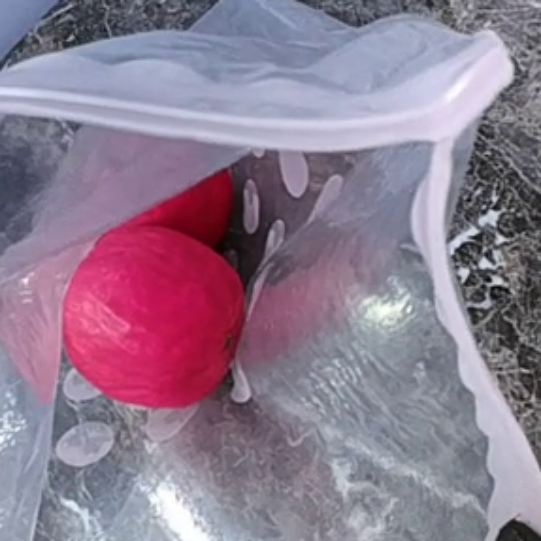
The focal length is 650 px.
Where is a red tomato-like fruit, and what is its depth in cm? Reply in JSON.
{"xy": [153, 304], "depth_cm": 24.2}
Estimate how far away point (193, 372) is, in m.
0.25
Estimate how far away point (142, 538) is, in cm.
29.1
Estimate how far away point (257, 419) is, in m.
0.29
